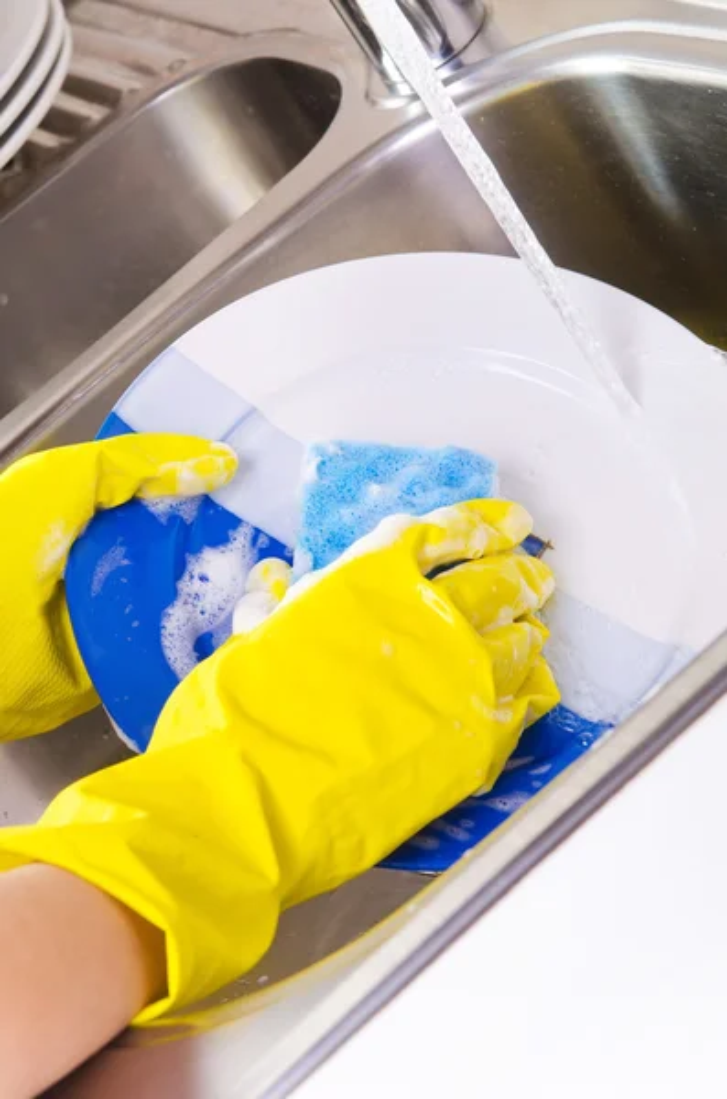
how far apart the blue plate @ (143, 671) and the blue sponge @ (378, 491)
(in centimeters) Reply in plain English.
Close to 12.1 cm.
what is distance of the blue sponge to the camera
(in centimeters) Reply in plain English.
It's roughly 72.1 cm from the lens.
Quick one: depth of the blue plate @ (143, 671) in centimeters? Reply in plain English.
Close to 72.0 cm.
